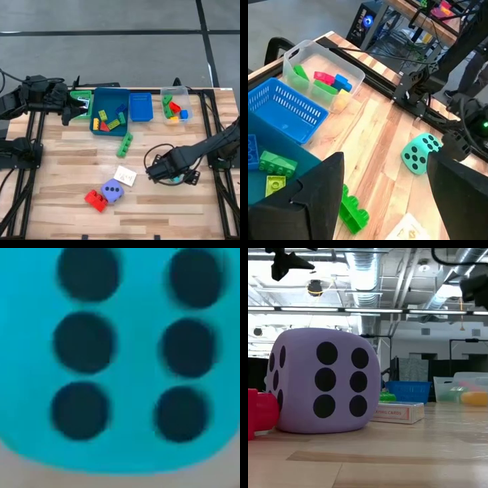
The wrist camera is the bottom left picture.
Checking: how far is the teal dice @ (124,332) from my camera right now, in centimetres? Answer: The depth is 12.5 cm.
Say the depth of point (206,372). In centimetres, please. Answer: Depth: 13.1 cm.
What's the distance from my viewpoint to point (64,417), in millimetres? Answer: The camera is 127 mm from point (64,417).
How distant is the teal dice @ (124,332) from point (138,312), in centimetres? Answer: Around 0.6 cm.
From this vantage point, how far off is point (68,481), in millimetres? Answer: Looks like 214 mm.
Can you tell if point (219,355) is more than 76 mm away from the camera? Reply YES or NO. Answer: YES
